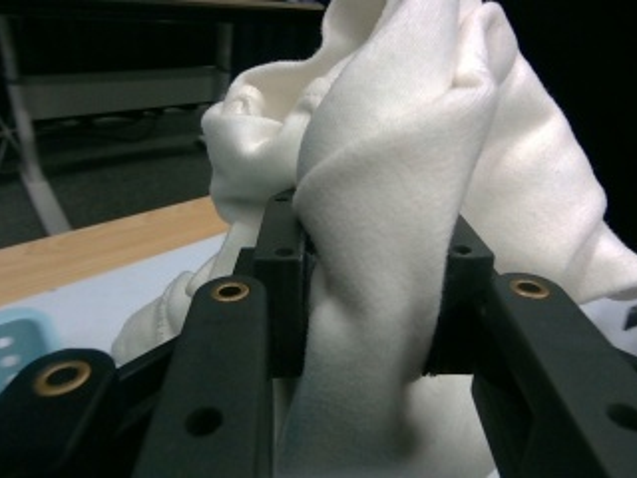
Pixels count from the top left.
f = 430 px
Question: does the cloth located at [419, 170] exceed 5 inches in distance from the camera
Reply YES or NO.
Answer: NO

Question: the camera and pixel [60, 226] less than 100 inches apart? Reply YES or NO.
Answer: YES

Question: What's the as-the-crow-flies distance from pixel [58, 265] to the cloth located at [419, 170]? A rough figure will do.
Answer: 17 inches

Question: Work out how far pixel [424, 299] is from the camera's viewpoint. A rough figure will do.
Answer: 3 inches

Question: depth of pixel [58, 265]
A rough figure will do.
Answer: 16 inches

